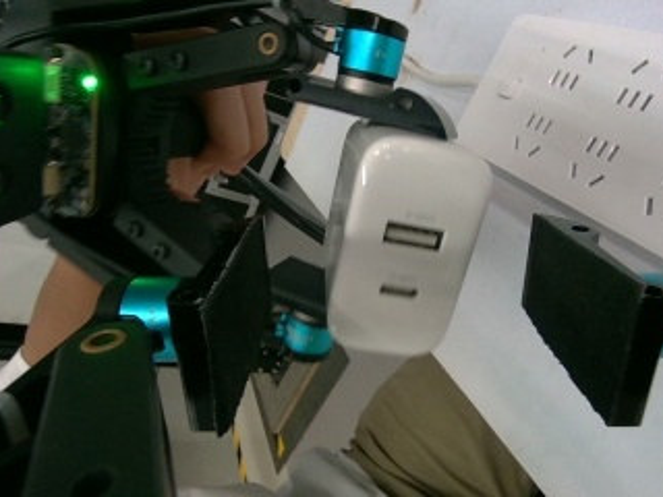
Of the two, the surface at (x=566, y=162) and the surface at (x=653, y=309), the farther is the surface at (x=566, y=162).
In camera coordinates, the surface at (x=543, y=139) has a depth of 236 millimeters.
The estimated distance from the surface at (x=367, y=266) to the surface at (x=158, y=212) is 77 millimeters.
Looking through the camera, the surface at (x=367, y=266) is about 90 millimeters away.
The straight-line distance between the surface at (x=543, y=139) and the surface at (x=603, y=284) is 187 millimeters.
